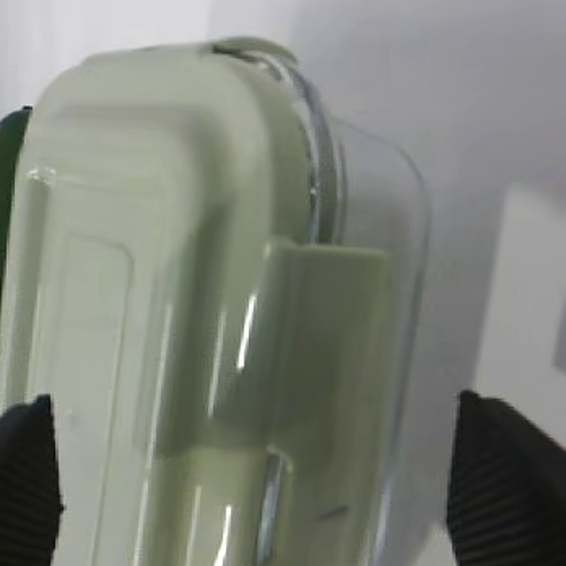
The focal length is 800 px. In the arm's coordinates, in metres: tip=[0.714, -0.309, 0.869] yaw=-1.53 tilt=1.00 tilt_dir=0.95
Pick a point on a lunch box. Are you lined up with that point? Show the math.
Lunch box: at (207, 345)
Going straight down, the gripper lands at: (299, 445)
Gap right in the picture ~ -0.011 m
Gap up in the picture ~ 0.016 m
Picture right, in the arm's axes = (cos(yaw), sin(yaw)) = (cos(-1.53), sin(-1.53)) = (0.041, -0.999)
Picture up, in the arm's axes = (-sin(yaw), cos(yaw)) = (0.999, 0.041)
Move = gap right * picture right + gap up * picture up = -0.011 * (0.041, -0.999) + 0.016 * (0.999, 0.041) = (0.016, 0.012) m
Target = tip + move = (0.714, -0.309) + (0.016, 0.012) = (0.730, -0.297) m
Length of the move = sqrt(0.016**2 + 0.012**2) = 0.02000 m
Lined up (within 0.02 m)? 0.02000 >= 0.02, so no
